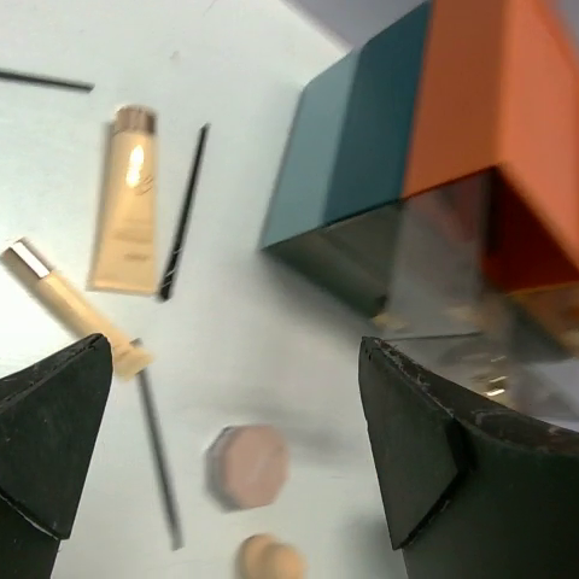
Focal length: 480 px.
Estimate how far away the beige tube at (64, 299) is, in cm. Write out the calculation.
Physical size ≈ 12.4 cm
Edges: (8, 248), (139, 369)
Size in pixels = sqrt((139 - 8)^2 + (369 - 248)^2) = 178 px
Depth = focal length * physical size / size in pixels = 480 * 12.4 / 178 = 33.4 cm
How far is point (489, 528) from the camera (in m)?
0.068
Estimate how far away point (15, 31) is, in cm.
35.1
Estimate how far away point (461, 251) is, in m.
0.307
